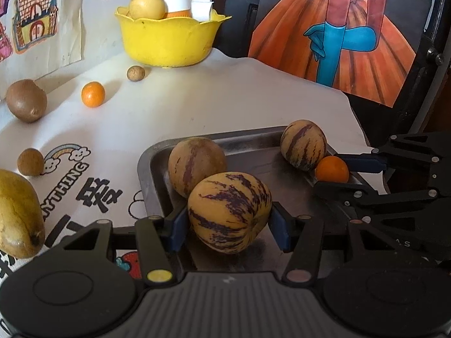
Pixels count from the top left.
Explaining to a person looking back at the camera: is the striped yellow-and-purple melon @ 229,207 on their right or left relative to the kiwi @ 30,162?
left
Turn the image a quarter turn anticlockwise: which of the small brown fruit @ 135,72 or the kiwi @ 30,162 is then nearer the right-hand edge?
the kiwi
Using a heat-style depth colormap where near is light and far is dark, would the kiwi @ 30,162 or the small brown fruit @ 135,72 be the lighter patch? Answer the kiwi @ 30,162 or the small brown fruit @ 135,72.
the kiwi
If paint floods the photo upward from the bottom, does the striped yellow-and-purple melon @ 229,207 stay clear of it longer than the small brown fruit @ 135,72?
no
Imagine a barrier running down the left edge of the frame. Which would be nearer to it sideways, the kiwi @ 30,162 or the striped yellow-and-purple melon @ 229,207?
the kiwi
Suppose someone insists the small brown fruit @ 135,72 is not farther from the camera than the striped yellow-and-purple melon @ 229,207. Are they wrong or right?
wrong
